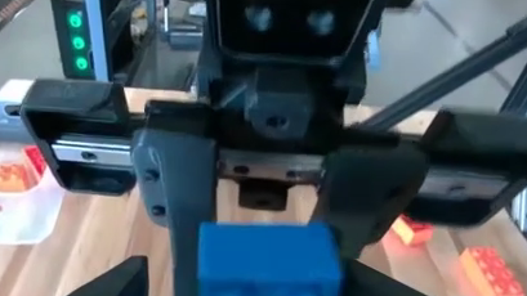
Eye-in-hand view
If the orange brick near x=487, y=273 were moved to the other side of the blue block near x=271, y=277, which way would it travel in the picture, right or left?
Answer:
left
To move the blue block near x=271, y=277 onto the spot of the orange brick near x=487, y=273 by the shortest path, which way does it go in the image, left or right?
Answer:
right
